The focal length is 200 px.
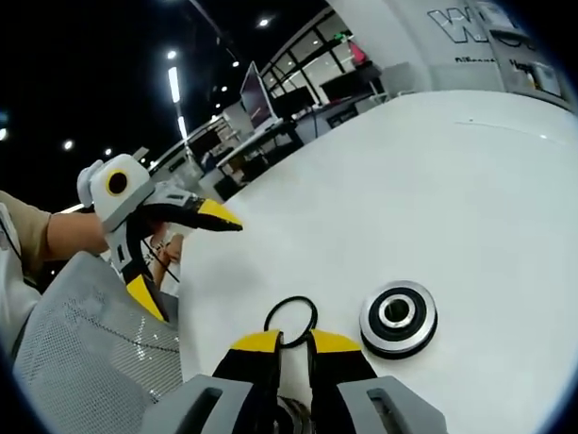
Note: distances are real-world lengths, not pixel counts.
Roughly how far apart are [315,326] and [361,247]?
7.4cm

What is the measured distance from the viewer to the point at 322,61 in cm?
247.2

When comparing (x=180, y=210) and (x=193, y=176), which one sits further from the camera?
(x=193, y=176)

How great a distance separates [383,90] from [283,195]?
2.187 m

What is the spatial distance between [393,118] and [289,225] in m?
0.442

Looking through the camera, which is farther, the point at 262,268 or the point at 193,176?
the point at 193,176

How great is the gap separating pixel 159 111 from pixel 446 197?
12.670 ft

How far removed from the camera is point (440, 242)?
0.114 metres

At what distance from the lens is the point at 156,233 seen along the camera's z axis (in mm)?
218

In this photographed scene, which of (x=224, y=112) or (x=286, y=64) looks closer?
(x=286, y=64)

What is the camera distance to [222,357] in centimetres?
12.8

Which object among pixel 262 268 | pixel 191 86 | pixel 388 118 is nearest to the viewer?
pixel 262 268

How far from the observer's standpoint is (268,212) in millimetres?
313

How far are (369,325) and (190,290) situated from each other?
0.802 ft

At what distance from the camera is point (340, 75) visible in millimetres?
2069

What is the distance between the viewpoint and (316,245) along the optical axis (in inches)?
7.38

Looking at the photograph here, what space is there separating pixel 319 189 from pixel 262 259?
0.444 feet

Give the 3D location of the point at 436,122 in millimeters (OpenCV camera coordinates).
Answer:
(301, -205, 297)

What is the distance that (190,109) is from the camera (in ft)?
10.641

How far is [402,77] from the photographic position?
56.40 inches

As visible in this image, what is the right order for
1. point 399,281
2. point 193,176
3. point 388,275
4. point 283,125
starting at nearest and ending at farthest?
1. point 399,281
2. point 388,275
3. point 283,125
4. point 193,176

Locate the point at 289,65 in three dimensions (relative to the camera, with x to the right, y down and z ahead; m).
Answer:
(-0.006, -2.832, 2.935)

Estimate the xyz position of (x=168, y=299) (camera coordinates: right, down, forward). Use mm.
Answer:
(-191, 125, 252)
